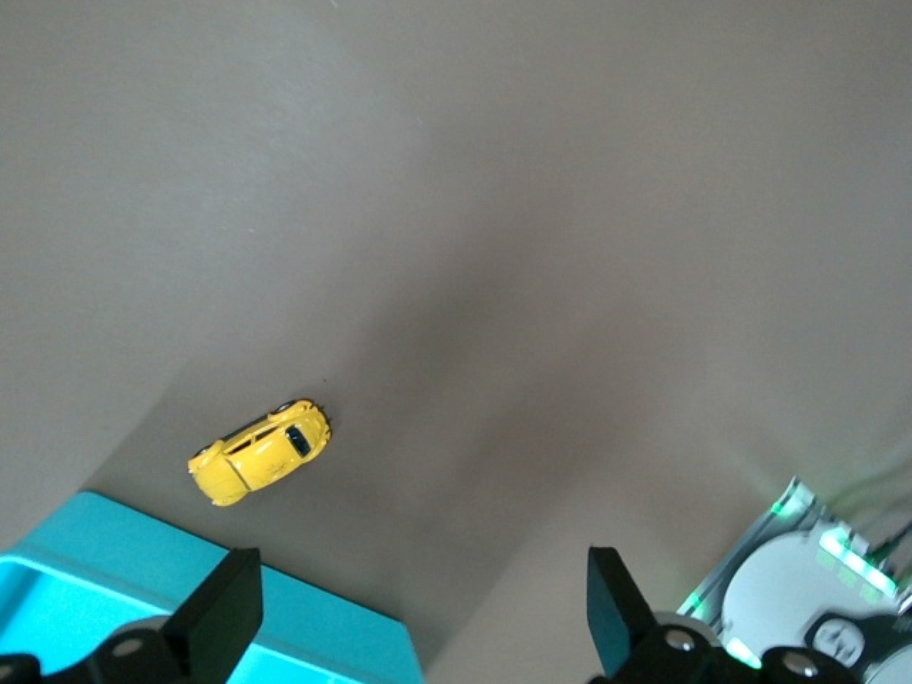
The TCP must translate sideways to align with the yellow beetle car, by 0.120 metres to the left.
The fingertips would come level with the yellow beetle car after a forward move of 0.237 metres.
